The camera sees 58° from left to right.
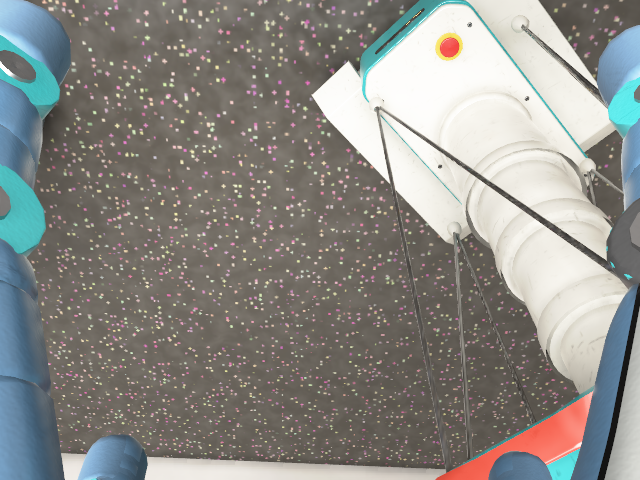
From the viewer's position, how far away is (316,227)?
1.478 m

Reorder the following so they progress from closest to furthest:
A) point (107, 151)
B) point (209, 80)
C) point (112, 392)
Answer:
point (209, 80) < point (107, 151) < point (112, 392)

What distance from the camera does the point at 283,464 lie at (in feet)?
6.336

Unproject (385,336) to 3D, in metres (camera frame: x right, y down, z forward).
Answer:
(0.186, 0.275, 1.652)

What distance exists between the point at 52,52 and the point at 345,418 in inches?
72.28

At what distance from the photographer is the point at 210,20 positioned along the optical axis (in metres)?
1.230

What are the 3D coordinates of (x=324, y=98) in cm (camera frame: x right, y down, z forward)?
(0.9, -29.3, 120.3)

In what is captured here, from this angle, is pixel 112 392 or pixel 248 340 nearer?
pixel 248 340

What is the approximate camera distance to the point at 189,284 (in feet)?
5.181

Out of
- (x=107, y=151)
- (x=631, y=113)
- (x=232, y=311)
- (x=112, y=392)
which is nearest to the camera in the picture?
(x=631, y=113)

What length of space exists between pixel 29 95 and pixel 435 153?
3.536 ft

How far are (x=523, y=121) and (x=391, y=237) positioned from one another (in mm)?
603

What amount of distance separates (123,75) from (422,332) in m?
0.986

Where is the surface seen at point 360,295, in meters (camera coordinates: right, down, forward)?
(0.110, 0.151, 1.582)

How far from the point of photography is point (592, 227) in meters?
0.675

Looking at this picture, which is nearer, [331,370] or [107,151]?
[107,151]

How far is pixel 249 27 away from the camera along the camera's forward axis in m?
1.235

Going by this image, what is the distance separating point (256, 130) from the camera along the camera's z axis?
4.433 ft

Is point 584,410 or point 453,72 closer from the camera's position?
point 584,410

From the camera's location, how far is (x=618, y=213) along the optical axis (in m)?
1.435

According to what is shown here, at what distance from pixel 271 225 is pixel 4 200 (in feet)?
4.656

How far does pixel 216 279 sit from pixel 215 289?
34 millimetres

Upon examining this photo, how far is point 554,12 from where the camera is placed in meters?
1.203
